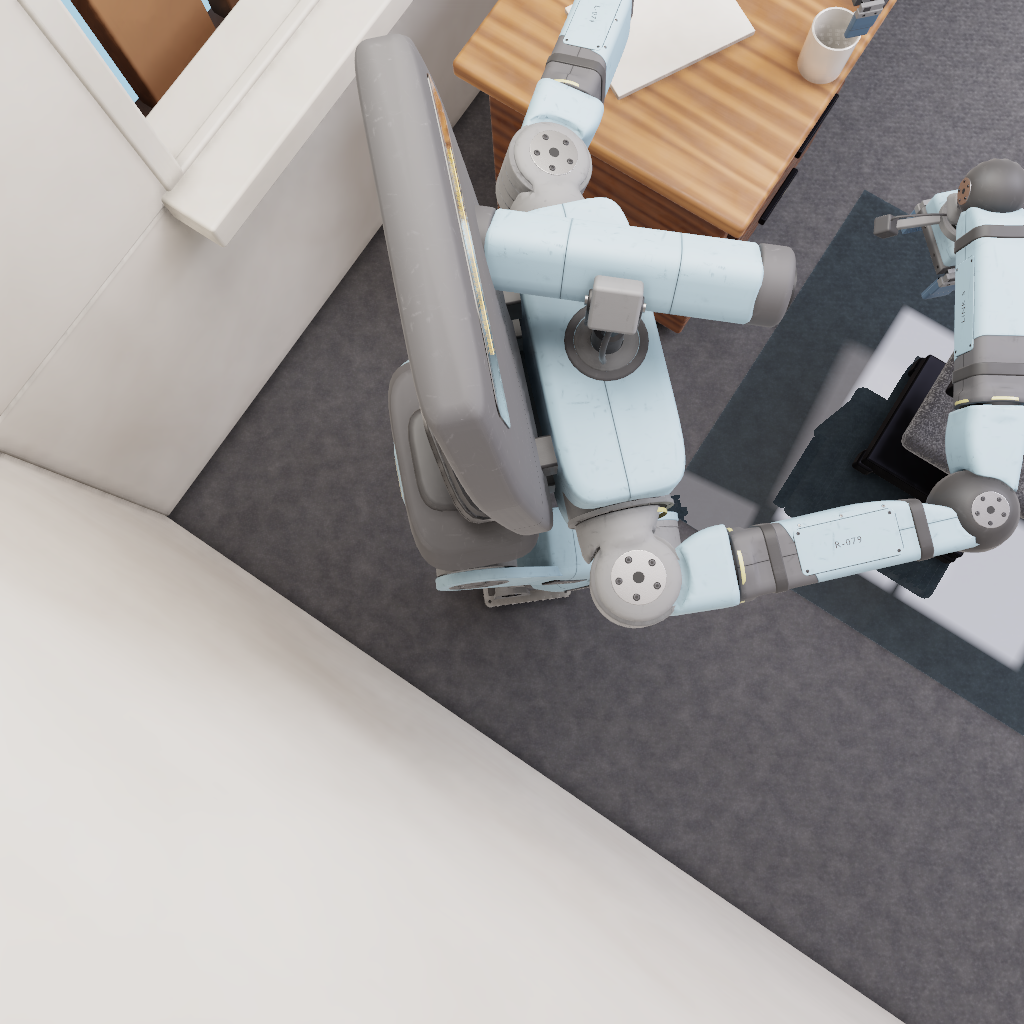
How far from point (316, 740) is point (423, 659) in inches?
45.20

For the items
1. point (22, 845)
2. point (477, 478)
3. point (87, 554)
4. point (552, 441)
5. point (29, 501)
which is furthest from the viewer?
point (29, 501)

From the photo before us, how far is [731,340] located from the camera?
229.9 cm

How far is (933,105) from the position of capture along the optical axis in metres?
2.407

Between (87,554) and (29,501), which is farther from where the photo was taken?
(29,501)

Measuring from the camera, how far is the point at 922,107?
2.407 m

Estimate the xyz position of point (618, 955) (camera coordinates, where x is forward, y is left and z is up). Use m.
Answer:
(0.970, -0.125, -0.519)

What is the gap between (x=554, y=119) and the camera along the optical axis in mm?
1122

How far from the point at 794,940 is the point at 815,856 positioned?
205 mm

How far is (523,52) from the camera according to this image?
161.6cm

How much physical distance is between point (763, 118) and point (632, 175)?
0.269m

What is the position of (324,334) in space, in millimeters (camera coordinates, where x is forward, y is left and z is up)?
(2332, 527, 499)

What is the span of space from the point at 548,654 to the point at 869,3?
1529 mm

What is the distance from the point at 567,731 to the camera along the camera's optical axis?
2.129 m

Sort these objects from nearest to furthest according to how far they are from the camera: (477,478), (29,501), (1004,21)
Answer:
(477,478)
(29,501)
(1004,21)

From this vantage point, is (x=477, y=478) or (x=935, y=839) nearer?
(x=477, y=478)

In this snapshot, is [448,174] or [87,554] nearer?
[448,174]

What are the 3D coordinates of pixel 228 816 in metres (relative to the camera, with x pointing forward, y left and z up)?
(0.645, 0.221, -0.237)

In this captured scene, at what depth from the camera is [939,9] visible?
246.0cm

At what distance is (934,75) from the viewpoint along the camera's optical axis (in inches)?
95.41

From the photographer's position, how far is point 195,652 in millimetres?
1059

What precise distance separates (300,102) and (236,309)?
56.1 centimetres

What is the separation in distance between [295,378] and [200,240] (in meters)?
0.638
